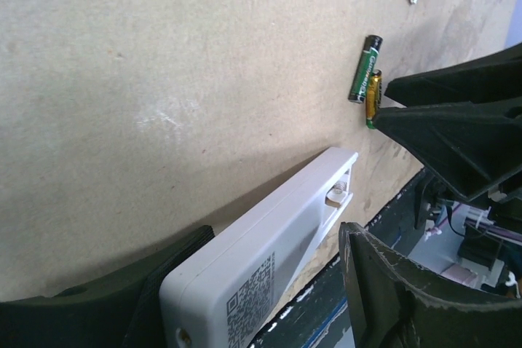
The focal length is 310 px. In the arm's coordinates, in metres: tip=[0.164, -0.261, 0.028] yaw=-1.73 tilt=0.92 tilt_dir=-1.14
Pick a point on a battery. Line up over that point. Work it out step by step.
Battery: at (356, 97)
Spot straight below the gripper: (279, 227)
Error right in the image ≈ 0.089 m
Error up in the image ≈ 0.050 m
Image right, in the arm's axes = (cos(yaw), sin(yaw)) = (cos(-1.73), sin(-1.73)) = (-0.159, -0.987)
Image up, in the arm's axes = (-sin(yaw), cos(yaw)) = (0.987, -0.159)
Move = error right * image right + error up * image up = 0.089 * (-0.159, -0.987) + 0.050 * (0.987, -0.159) = (0.035, -0.096) m
New position = tip + move = (0.164, -0.261) + (0.035, -0.096) = (0.199, -0.357) m
Length of the move = sqrt(0.035^2 + (-0.096)^2) = 0.102 m
Lined up before moving (within 0.02 m)? 0.102 >= 0.02, so no
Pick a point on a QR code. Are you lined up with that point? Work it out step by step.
QR code: at (251, 301)
Spot straight below the gripper: (279, 227)
Error right in the image ≈ -0.037 m
Error up in the image ≈ -0.004 m
Image right, in the arm's axes = (cos(yaw), sin(yaw)) = (cos(-1.73), sin(-1.73)) = (-0.159, -0.987)
Image up, in the arm's axes = (-sin(yaw), cos(yaw)) = (0.987, -0.159)
Move = error right * image right + error up * image up = -0.037 * (-0.159, -0.987) + (-0.004) * (0.987, -0.159) = (0.002, 0.037) m
New position = tip + move = (0.164, -0.261) + (0.002, 0.037) = (0.166, -0.224) m
Length of the move = sqrt(0.002^2 + 0.037^2) = 0.037 m
Lined up (within 0.02 m)? 0.037 >= 0.02, so no
